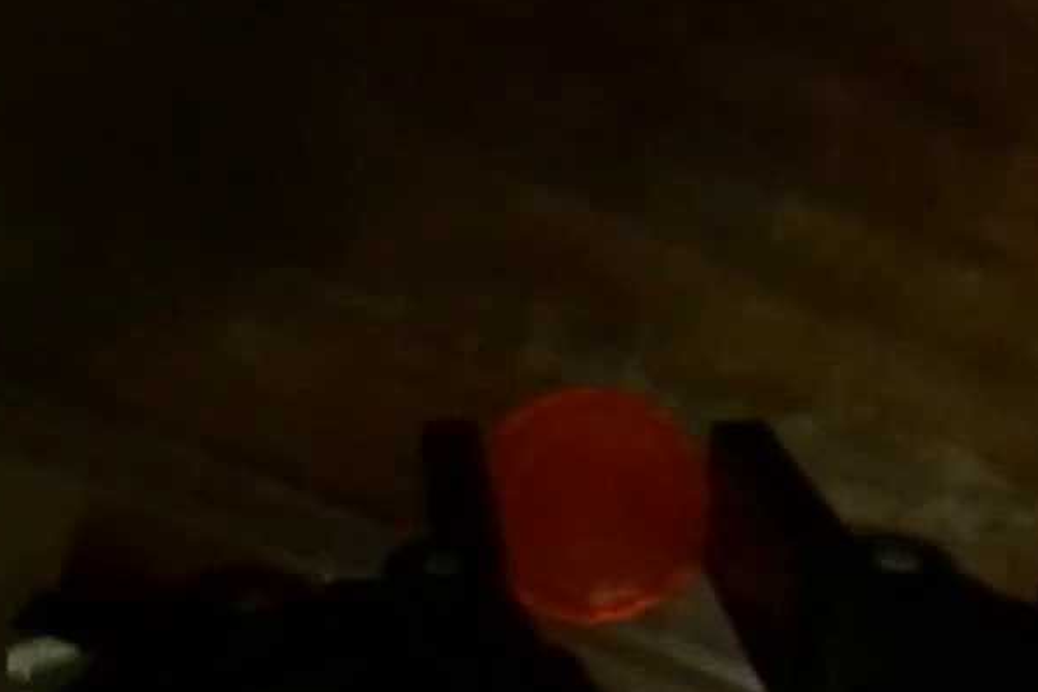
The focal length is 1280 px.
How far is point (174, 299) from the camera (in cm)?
33.6
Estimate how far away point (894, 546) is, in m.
0.13
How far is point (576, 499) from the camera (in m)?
0.17
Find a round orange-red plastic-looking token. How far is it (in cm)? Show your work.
Location: (595, 461)
Edges: (586, 388), (619, 619)
Size in pixels = sqrt((619 - 586)^2 + (619 - 388)^2) = 233 px
Actual size ≈ 3.2 cm
Depth = focal length * actual size / size in pixels = 1280 * 3.2 / 233 = 17.6 cm
